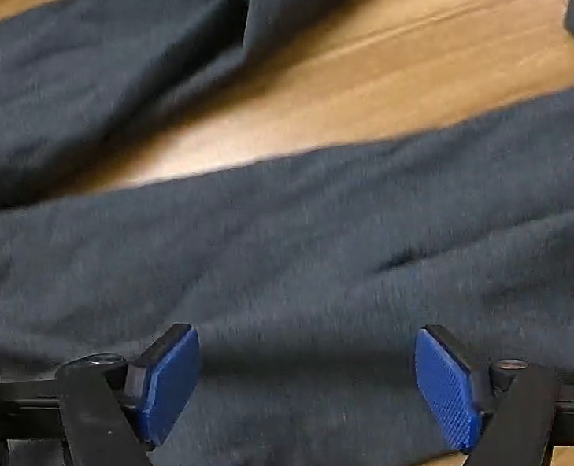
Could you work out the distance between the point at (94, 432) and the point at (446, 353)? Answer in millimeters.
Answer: 69 millimeters
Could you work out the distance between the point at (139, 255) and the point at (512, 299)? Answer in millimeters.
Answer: 154 millimeters
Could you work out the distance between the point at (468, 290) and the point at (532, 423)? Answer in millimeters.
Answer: 123 millimeters
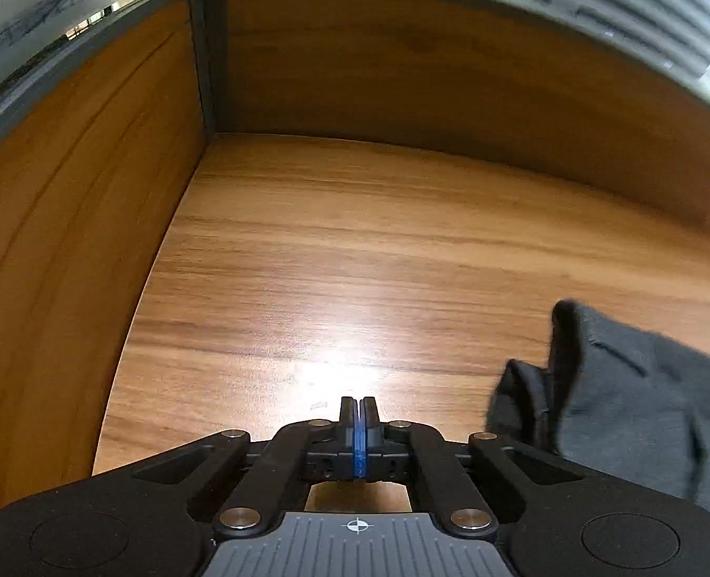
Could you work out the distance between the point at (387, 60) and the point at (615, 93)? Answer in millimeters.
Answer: 181 millimeters
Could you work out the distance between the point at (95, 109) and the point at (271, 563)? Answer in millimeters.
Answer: 188 millimeters
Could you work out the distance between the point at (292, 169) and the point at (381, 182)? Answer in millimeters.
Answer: 64 millimeters
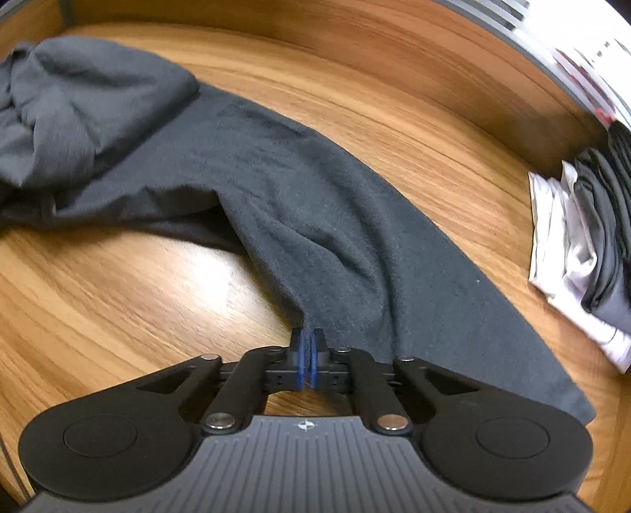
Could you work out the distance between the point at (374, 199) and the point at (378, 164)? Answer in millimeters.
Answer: 59 millimeters
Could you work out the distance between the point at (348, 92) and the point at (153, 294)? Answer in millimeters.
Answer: 279 millimeters
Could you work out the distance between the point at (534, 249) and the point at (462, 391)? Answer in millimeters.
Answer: 273 millimeters
